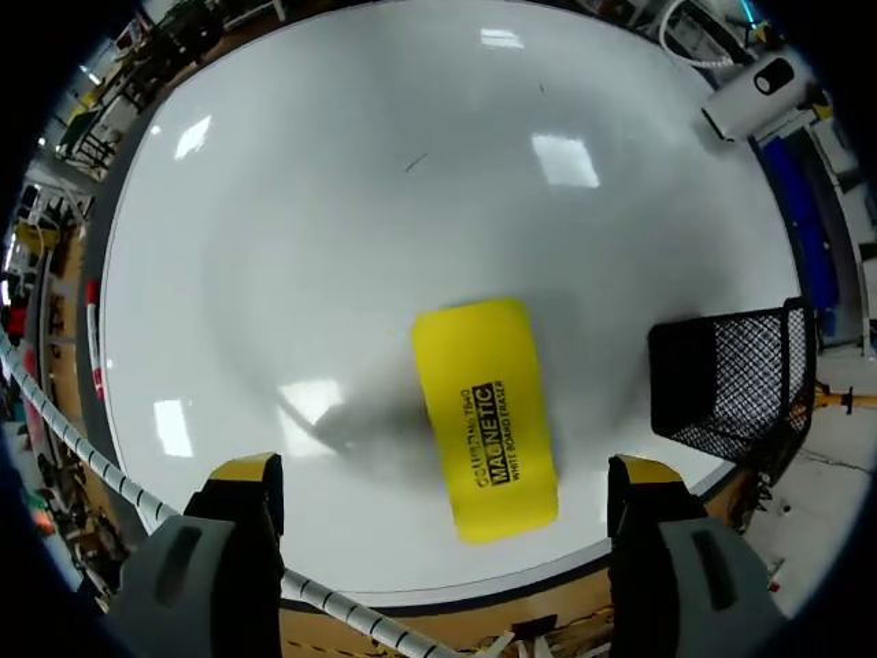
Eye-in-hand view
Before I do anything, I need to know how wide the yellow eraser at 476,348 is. 1.8 in
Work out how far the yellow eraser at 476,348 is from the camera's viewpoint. 4.7 in
